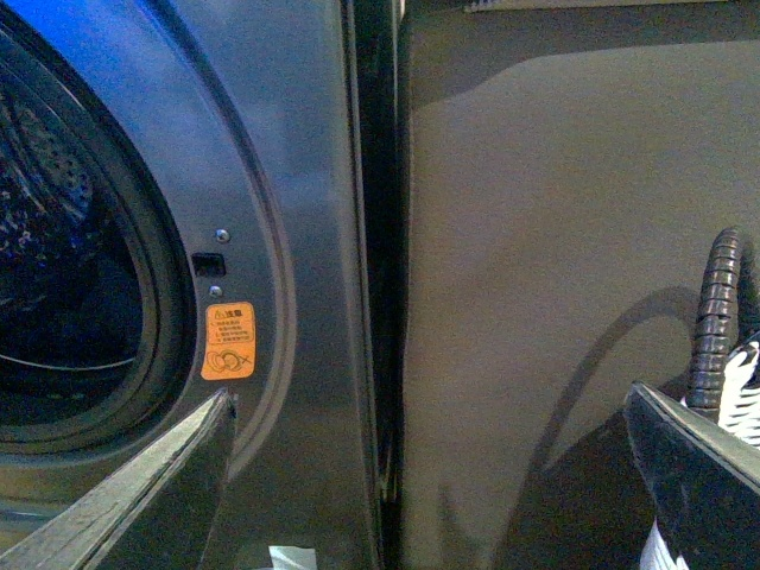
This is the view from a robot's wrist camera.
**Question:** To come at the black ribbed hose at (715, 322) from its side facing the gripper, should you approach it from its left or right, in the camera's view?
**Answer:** left

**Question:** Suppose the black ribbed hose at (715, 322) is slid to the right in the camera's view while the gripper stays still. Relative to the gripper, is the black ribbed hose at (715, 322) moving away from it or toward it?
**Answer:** away from it

